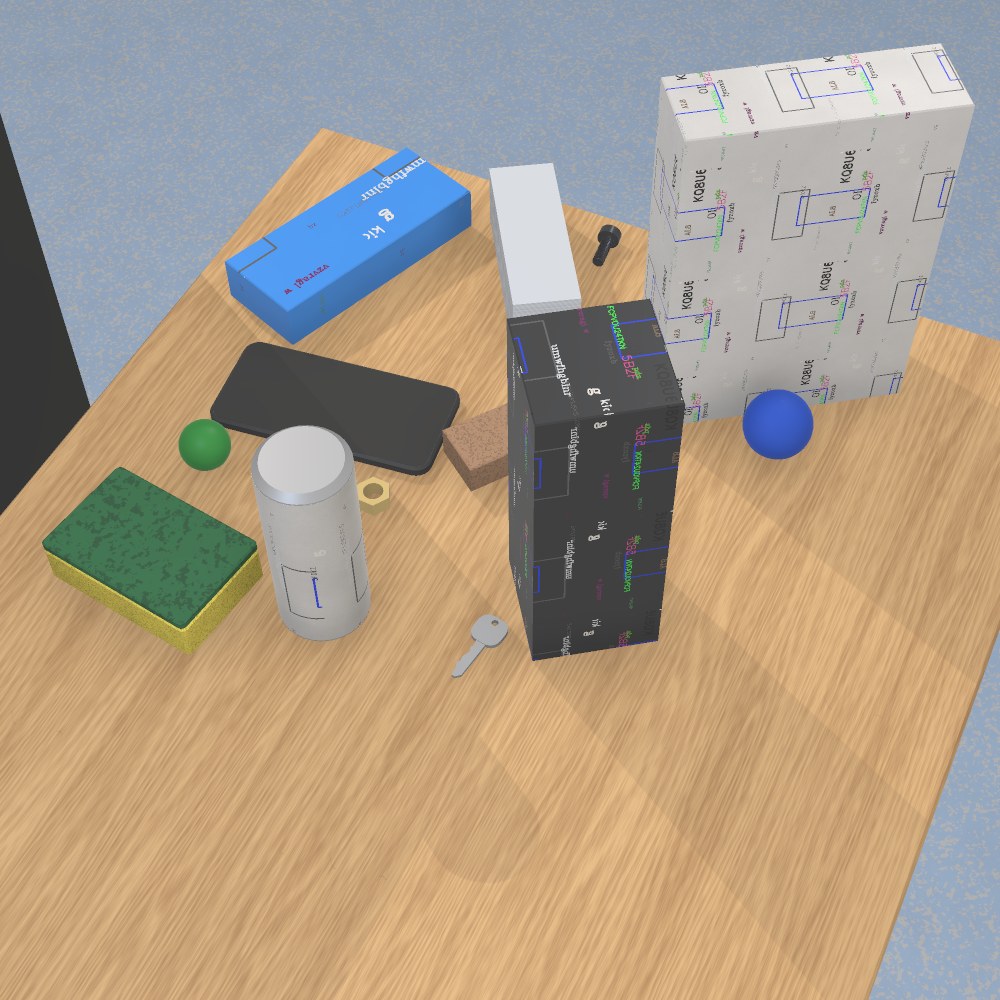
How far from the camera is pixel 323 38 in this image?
9.195ft

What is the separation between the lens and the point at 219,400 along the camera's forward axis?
105.8 centimetres

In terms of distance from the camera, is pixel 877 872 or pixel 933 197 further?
pixel 933 197

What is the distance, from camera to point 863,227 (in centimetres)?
94.3

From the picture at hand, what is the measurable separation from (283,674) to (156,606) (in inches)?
3.14

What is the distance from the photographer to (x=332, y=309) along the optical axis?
1106mm

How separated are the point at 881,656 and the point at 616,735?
159mm

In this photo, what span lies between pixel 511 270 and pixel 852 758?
378 mm

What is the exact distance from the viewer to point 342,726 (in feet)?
3.025

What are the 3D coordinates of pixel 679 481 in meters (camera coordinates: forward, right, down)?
(1.025, 0.109, -0.011)

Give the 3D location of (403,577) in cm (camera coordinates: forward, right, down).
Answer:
(98.3, -5.6, 4.5)

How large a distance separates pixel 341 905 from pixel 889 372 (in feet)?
1.548

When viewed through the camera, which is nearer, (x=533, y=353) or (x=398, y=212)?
(x=533, y=353)

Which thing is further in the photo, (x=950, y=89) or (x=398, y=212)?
(x=398, y=212)

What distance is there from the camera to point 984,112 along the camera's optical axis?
105.05 inches

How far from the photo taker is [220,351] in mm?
1095

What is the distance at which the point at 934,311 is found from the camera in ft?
7.876
